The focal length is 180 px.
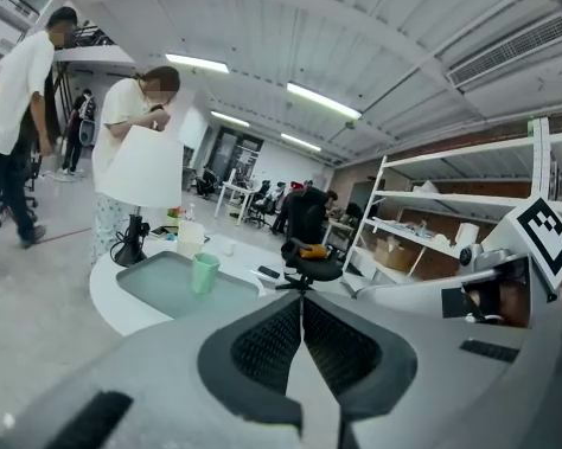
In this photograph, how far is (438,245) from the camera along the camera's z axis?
3.712ft

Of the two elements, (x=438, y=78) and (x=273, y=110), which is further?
(x=273, y=110)

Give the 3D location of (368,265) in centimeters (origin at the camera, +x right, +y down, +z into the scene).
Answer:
(149.3, 74.8, 287.8)

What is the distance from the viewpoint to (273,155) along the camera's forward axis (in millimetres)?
5011

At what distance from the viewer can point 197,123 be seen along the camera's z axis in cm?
461.0

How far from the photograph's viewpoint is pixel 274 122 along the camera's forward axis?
4.70 m

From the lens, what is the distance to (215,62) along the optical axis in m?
2.02

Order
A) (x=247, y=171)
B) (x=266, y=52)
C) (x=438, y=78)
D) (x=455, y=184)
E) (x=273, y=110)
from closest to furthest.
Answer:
(x=438, y=78) → (x=455, y=184) → (x=266, y=52) → (x=273, y=110) → (x=247, y=171)

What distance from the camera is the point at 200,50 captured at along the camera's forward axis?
7.239 feet

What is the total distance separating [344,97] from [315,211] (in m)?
2.27

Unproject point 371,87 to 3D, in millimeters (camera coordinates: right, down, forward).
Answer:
(1318, -2028, 1990)

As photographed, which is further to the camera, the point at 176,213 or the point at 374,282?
the point at 374,282

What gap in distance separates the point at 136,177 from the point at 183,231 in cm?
34.9

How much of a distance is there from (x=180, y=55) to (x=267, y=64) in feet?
4.76

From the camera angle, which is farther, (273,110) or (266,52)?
(273,110)

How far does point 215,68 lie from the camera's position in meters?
2.18

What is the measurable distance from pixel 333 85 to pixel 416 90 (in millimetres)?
1308

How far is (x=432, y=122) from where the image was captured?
2069 mm

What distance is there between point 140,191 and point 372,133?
399.4 centimetres

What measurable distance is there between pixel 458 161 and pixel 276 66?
293.5cm

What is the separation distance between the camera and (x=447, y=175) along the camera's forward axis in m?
1.58

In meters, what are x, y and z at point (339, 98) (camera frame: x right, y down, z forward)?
(1.020, -2.239, 2.624)

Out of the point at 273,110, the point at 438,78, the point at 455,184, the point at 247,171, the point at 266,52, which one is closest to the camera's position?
the point at 438,78
